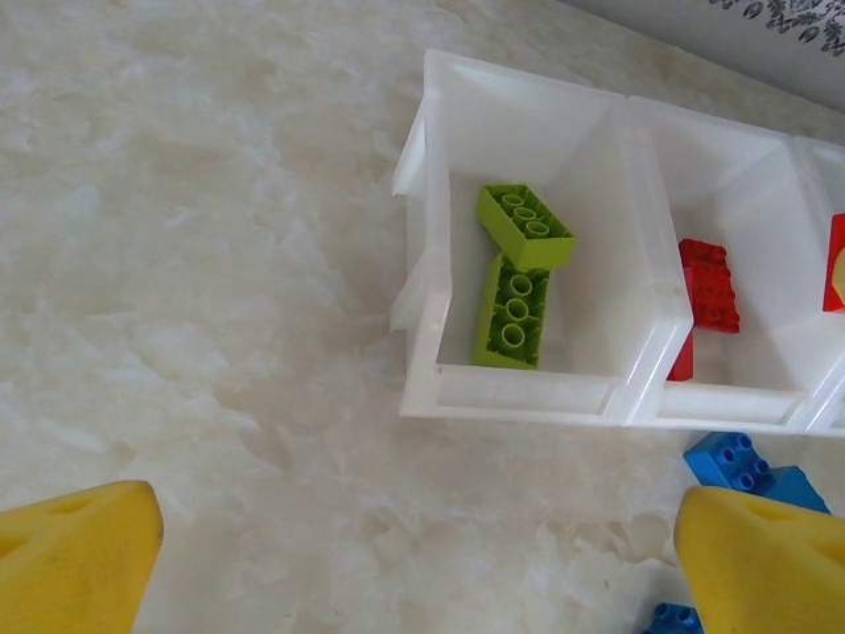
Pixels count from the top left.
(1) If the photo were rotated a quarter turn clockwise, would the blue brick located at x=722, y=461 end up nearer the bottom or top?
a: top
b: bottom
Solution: b
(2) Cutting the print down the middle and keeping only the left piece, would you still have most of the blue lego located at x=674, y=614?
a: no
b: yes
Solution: a
